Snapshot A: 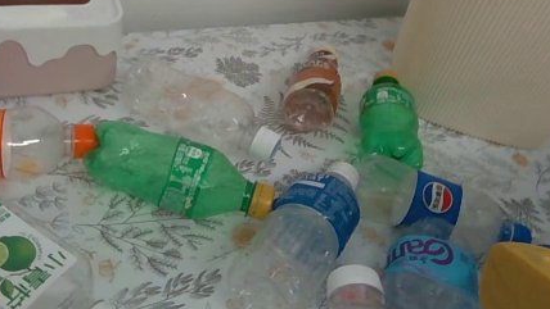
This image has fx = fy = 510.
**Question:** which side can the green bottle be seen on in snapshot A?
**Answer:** left

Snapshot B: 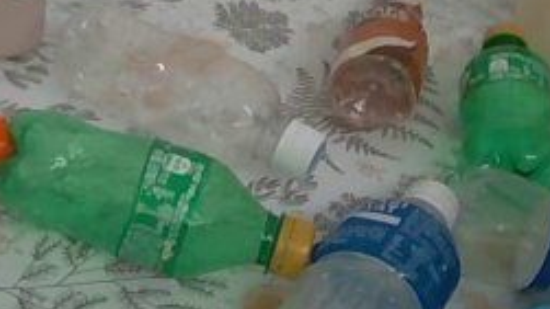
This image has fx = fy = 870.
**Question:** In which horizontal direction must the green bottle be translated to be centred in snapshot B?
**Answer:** right

